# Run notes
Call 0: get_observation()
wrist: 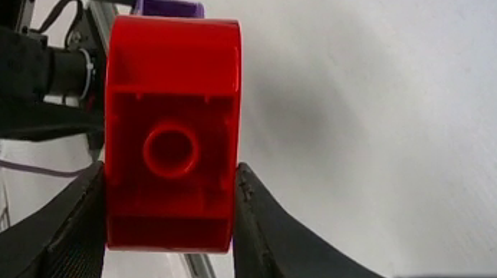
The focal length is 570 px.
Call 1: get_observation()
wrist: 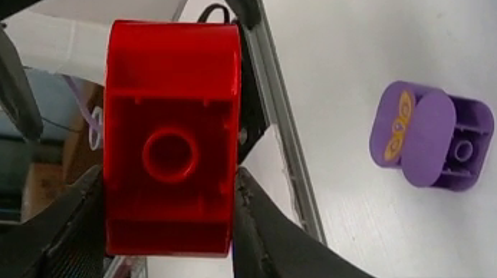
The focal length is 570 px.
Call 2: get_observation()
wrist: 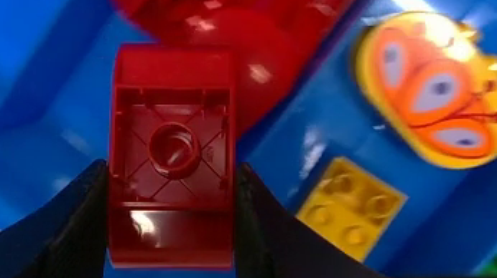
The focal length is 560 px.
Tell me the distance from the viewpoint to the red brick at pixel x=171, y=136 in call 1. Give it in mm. The red brick at pixel x=171, y=136 in call 1 sits about 135 mm away.
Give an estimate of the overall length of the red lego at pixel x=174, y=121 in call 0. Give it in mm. 57 mm or so.
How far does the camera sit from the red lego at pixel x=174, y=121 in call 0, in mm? 134 mm from the camera.
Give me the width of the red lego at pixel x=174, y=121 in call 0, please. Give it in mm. Maybe 32 mm.
